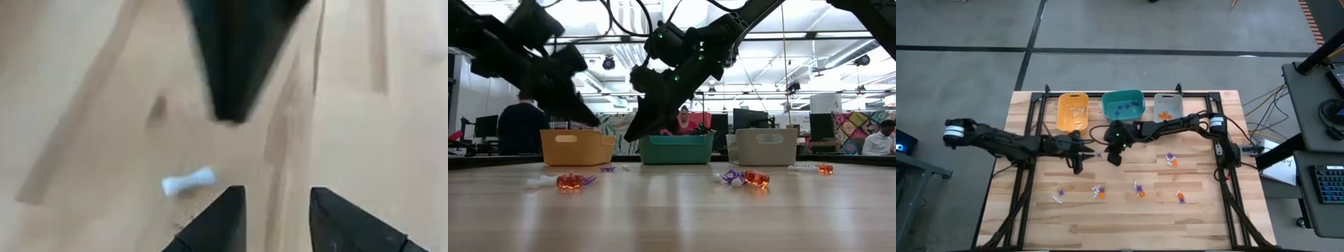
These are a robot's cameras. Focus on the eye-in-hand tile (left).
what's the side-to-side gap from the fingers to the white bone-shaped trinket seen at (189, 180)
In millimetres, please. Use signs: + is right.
-36
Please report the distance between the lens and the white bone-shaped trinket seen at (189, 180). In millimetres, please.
198
